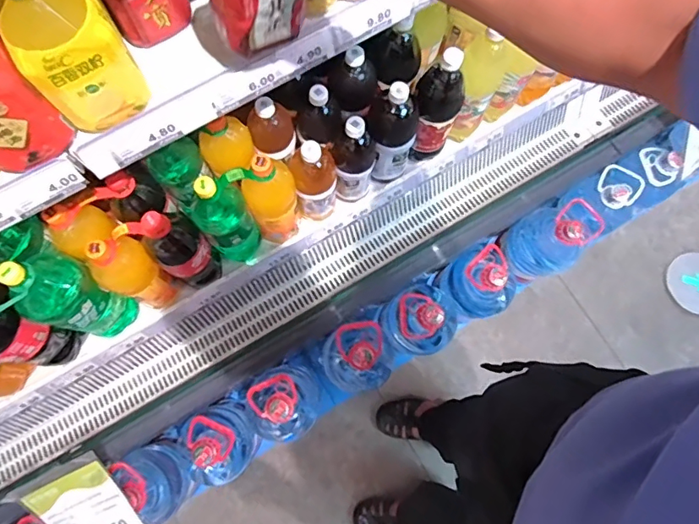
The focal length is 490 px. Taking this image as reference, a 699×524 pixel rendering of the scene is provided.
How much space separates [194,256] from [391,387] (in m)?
0.725

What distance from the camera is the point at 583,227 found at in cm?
104.0

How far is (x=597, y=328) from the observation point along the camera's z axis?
137.3 centimetres

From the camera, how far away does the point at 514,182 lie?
3.804 ft

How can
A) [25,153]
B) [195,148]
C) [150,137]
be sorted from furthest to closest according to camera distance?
[195,148], [150,137], [25,153]

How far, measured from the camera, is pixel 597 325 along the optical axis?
1.371m

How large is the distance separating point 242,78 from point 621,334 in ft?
4.099

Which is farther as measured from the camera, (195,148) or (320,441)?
(320,441)

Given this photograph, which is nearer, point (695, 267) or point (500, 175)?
point (500, 175)

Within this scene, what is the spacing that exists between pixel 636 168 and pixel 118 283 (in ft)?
3.530

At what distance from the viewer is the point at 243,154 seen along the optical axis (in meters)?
0.803

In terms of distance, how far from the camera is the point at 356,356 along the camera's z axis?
96.1 cm

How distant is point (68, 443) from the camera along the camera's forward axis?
943 mm

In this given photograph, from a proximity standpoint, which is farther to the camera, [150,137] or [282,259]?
[282,259]

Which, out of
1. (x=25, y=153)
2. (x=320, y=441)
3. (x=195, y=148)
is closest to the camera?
(x=25, y=153)

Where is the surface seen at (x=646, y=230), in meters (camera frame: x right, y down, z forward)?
(0.797, -0.087, 1.351)

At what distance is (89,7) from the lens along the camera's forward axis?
17.06 inches

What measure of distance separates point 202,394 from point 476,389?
663 mm

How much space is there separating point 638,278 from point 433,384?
0.640 m

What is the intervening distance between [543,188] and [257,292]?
70.7 centimetres

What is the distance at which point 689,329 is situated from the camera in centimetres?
135.8

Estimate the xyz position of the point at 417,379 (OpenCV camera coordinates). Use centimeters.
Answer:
(17.6, 31.2, 130.4)

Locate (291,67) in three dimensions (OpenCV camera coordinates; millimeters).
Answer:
(-76, -250, 613)
